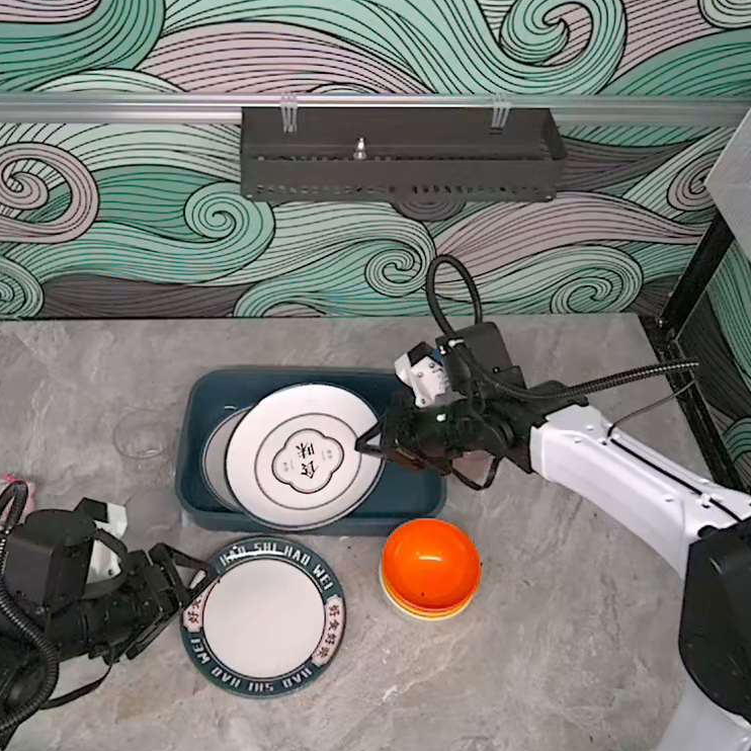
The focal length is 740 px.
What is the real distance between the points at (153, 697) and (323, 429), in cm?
37.0
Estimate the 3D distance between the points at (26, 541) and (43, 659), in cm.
8.7
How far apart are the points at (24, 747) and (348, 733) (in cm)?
36.1
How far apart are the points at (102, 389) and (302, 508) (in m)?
0.460
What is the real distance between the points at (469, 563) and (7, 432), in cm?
68.7
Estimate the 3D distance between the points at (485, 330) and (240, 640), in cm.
46.5
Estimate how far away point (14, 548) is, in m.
0.565
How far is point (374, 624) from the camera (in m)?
0.906
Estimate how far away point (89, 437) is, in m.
1.099
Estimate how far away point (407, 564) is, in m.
0.870
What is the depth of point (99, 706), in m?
0.842
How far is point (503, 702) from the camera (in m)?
0.847
